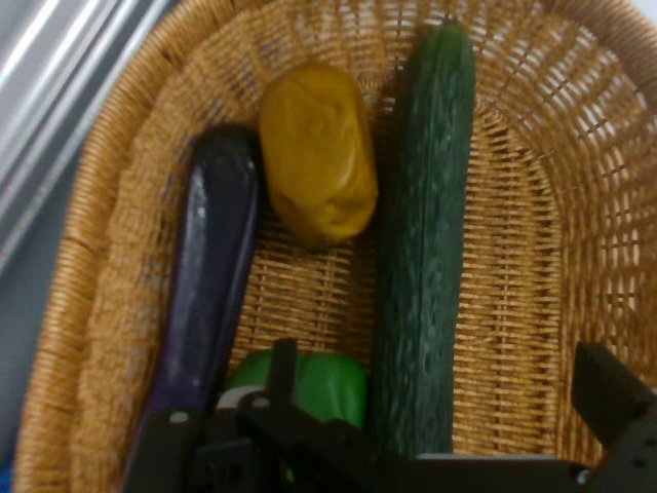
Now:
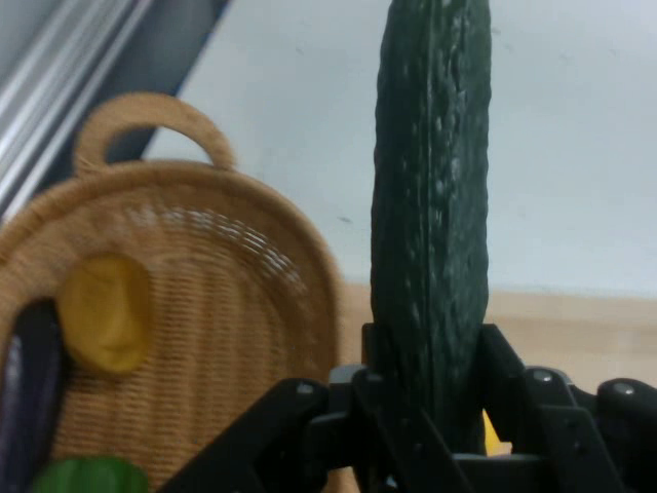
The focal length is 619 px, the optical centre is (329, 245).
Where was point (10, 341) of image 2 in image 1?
[188, 179]
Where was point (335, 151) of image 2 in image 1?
out of view
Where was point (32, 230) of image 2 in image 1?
[219, 18]
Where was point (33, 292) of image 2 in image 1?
[207, 114]
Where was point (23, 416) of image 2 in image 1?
[208, 285]
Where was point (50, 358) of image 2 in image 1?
[245, 209]
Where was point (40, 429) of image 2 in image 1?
[230, 305]
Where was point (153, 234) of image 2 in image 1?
[369, 49]
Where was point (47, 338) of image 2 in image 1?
[241, 180]
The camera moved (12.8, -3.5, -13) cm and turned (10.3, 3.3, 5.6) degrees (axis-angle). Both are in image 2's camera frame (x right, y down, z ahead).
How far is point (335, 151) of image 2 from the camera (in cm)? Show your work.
In image 1: out of view, so can't triangulate
Depth ≈ 53.1 cm
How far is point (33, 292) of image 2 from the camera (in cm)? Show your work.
In image 1: (207, 114)
Lens distortion: small
Corrected for the turn = (207, 114) rotated by (-10.3, -3.3, -5.6) degrees = (165, 240)
Disparity in x = 165 − 33 = 132 px
Pixels from centre = 165 − 329 = -164 px
Depth = (focal length × move right − pixels from centre × move ahead) / disparity = (619 × 12.8 − (-164) × (-13)) / 132 = (7923.2 − 2132) / 132 = 5791.2 / 132 = 43.9 cm
